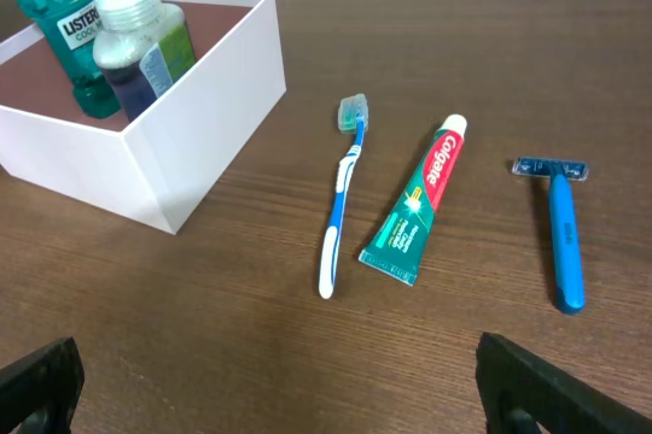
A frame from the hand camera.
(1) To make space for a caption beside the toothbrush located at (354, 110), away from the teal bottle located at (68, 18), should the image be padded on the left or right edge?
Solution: Right.
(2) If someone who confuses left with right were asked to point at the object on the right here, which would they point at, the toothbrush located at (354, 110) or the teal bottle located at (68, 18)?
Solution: The teal bottle.
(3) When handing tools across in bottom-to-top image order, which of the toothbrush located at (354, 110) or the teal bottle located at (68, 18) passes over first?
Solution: The toothbrush.
